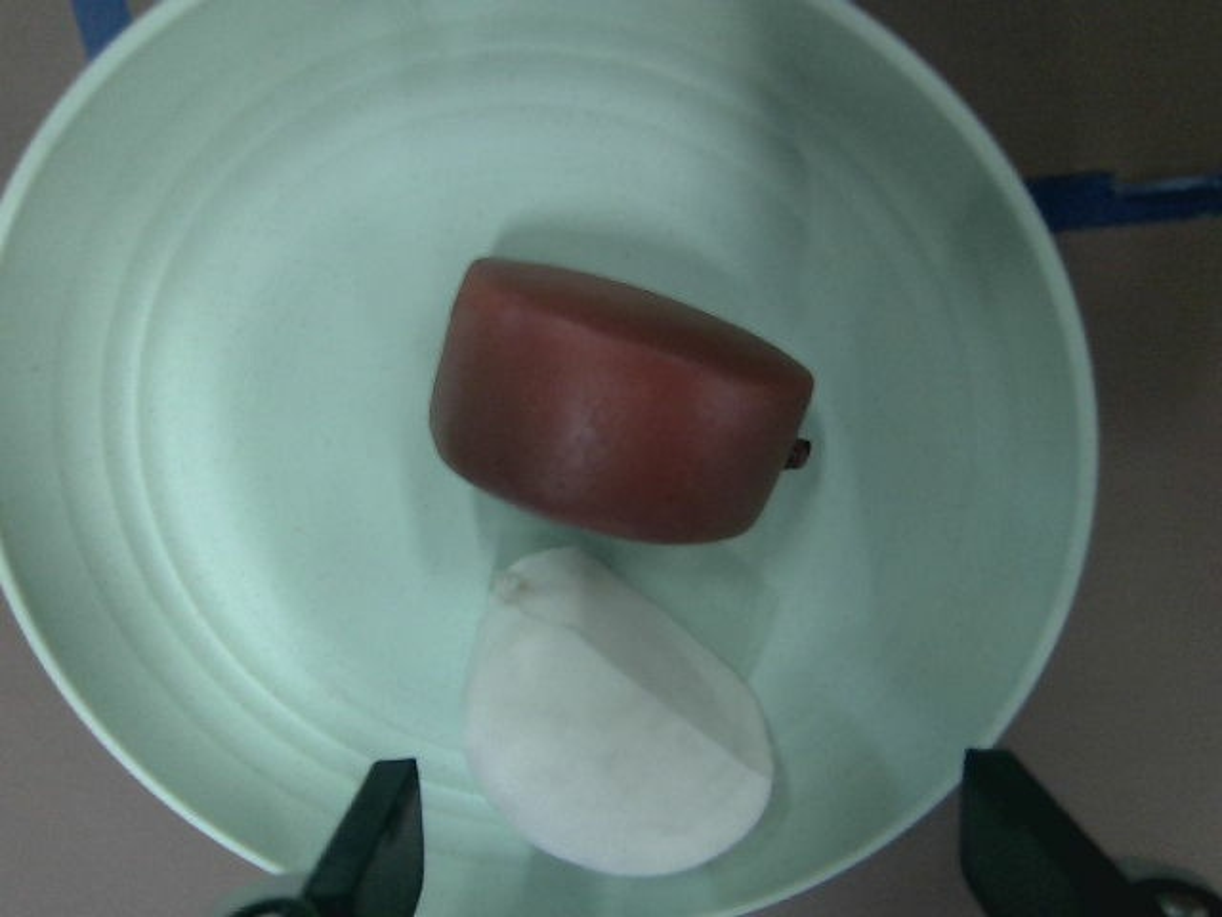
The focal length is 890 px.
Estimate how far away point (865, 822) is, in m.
0.178
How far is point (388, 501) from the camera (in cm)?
17.9
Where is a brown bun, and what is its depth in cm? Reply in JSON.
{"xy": [611, 402], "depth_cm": 12.9}
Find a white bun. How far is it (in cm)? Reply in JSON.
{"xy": [615, 747], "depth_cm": 16.5}
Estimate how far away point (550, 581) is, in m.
0.166
